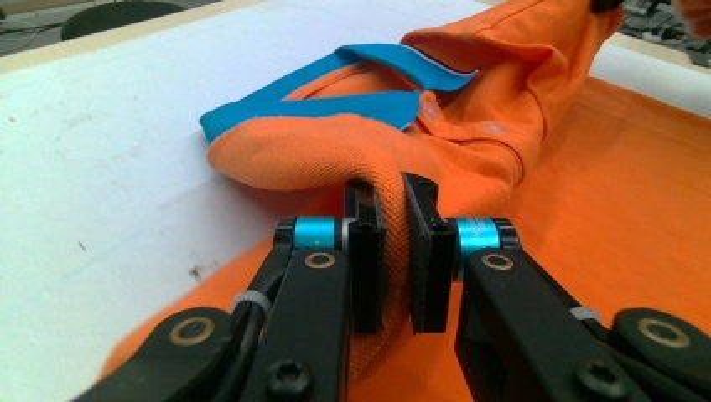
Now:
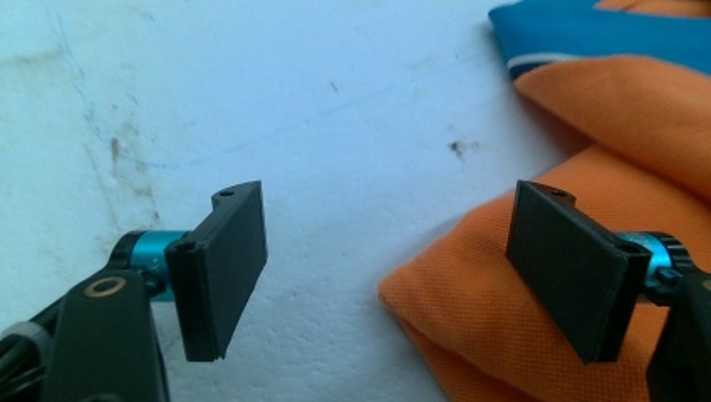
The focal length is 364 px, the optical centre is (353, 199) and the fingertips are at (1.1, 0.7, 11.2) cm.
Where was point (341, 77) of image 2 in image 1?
[91, 235]
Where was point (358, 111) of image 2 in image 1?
[103, 263]
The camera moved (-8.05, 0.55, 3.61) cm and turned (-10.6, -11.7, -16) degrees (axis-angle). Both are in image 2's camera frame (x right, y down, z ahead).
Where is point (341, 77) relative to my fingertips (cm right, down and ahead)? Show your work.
Same point in image 1: (91, 235)
Lens distortion: small
Corrected for the turn = (91, 235) rotated by (10.6, 11.7, 16) degrees = (196, 111)
Parallax in x = 196 - 341 = -145 px
Pixels from centre = 196 - 353 = -157 px
Depth = (focal length * move right - pixels from centre * move ahead) / parallax = (364 * (-8.05) - (-157) * 3.61) / (-145) = (-2930.2 - (-566.77)) / (-145) = -2363.43 / (-145) = 16.3 cm
Right of the camera = (x - centre x) * depth / focal length = (341 - 353) * 16.3 / 364 = -0.5 cm
Down from the camera = (y - centre y) * depth / focal length = (77 - 199) * 16.3 / 364 = -5.5 cm
From the fingertips = (right, down, depth) - fingertips = (-0.5, -5.5, 16.3) - (1.1, 0.7, 11.2) = (-1.6, -6.2, 5.1) cm
Between the fingers? no
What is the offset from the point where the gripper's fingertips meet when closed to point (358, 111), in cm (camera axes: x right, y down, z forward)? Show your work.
Same point in image 1: (103, 263)
Lens distortion: small
Corrected for the turn = (103, 263) rotated by (10.6, 11.7, 16) degrees = (201, 139)
Parallax in x = 201 - 358 = -157 px
Pixels from centre = 201 - 353 = -152 px
Depth = (focal length * move right - pixels from centre * move ahead) / parallax = (364 * (-8.05) - (-152) * 3.61) / (-157) = (-2930.2 - (-548.72)) / (-157) = -2381.48 / (-157) = 15.2 cm
Right of the camera = (x - centre x) * depth / focal length = (358 - 353) * 15.2 / 364 = 0.2 cm
Down from the camera = (y - centre y) * depth / focal length = (111 - 199) * 15.2 / 364 = -3.7 cm
From the fingertips = (right, down, depth) - fingertips = (0.2, -3.7, 15.2) - (1.1, 0.7, 11.2) = (-0.9, -4.4, 4.0) cm
Between the fingers? no
